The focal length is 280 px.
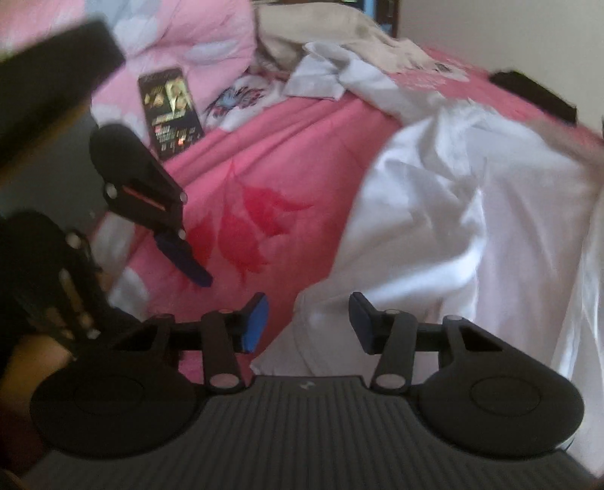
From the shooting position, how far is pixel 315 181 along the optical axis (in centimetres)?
29.6

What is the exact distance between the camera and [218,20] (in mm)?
339

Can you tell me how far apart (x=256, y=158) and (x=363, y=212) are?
0.500ft

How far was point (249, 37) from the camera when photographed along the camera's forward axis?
419 millimetres

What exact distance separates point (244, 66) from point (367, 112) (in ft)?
0.873

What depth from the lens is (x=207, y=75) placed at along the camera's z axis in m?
0.416

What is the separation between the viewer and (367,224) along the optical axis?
239mm

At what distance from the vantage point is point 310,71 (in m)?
0.462

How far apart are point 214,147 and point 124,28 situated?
0.242 metres

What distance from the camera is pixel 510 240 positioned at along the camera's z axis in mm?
219

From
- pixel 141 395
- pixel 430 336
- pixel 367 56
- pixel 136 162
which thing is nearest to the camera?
pixel 141 395

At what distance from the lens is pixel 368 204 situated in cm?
25.4

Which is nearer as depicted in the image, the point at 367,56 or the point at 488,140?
the point at 488,140

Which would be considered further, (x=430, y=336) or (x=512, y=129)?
(x=512, y=129)

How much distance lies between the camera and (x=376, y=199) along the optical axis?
10.13 inches

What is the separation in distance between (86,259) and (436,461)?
0.612 feet

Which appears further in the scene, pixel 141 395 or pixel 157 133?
pixel 157 133

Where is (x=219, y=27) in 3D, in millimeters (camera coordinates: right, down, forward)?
(-145, -347, 352)

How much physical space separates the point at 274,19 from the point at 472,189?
49.1cm

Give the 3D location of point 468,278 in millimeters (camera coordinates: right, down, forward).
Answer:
(124, 31, 191)

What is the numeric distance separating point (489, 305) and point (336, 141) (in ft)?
0.852

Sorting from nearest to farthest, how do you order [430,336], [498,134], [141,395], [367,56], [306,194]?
[141,395] < [430,336] < [306,194] < [498,134] < [367,56]

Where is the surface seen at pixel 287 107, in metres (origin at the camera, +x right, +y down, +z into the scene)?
(-0.032, -0.205, 0.410)
